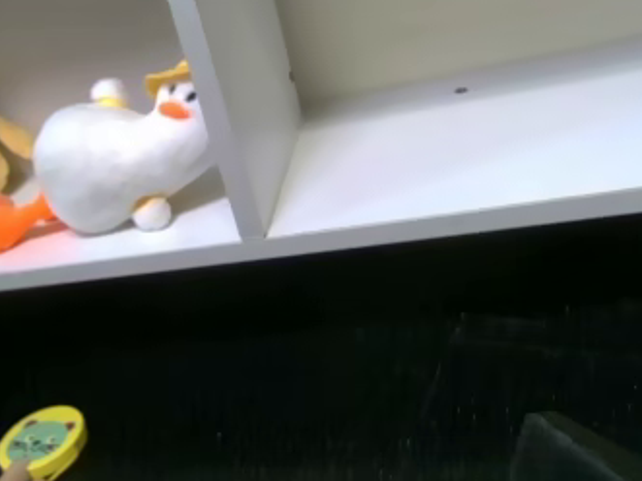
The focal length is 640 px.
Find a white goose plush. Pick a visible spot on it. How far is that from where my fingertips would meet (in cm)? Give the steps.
Where the fingertips would meet: pixel (229, 412), depth ≈ 9.9 cm
White goose plush: pixel (121, 156), depth ≈ 35.0 cm
Forward = object depth − fingertip depth = 35.0 − 9.9 = 25.1 cm
Right of the fingertips ≈ -5.9 cm
Down from the fingertips ≈ -6.4 cm
Straight-line distance = √(forward² + right² + down²) = √(25.1² + (-5.9)² + (-6.4)²) = 26.6 cm
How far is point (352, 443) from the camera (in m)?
0.31
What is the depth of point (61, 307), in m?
0.50
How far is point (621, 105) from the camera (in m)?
0.35
